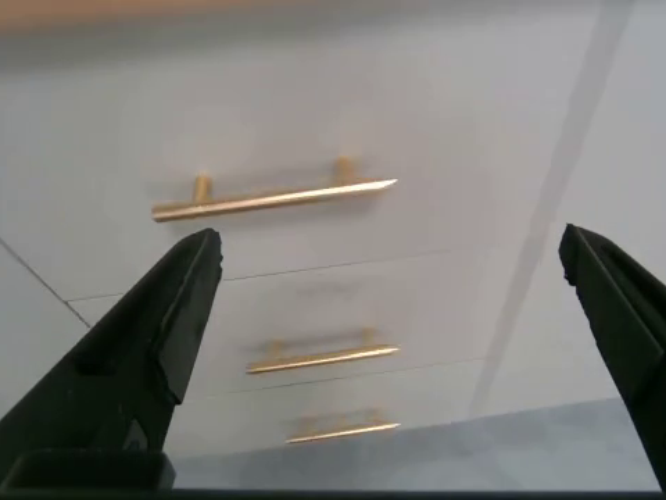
Camera-to-point (x=433, y=350) range? -> ~54 cm.
Tell me how far it is between point (x=497, y=97) and the top handle @ (x=276, y=199). -> ~16 cm.
Where along the depth axis is the top handle @ (x=276, y=199), counting from the camera? -> ~31 cm.
Using depth, how far is point (x=348, y=378) from point (x=572, y=442)? -> ~53 cm.
